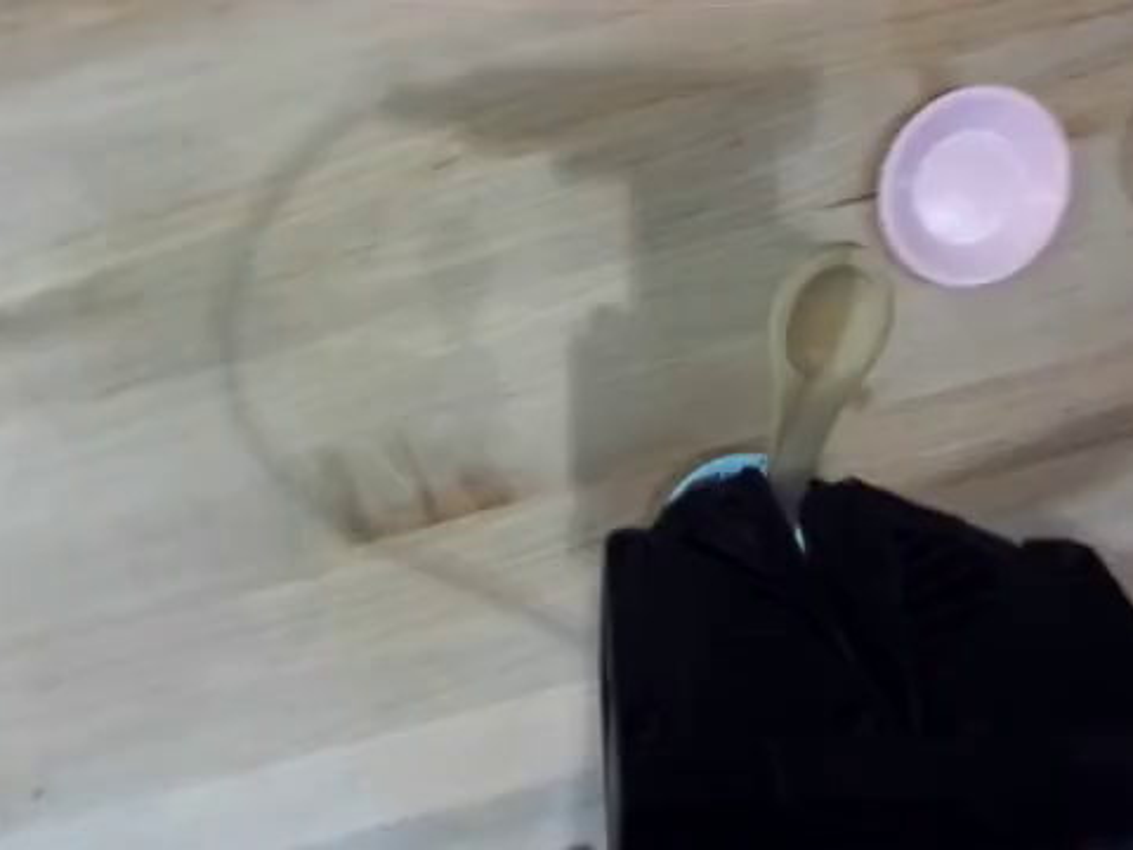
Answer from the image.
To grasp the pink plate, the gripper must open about 3.2in.
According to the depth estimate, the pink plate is 14.2in from the camera.
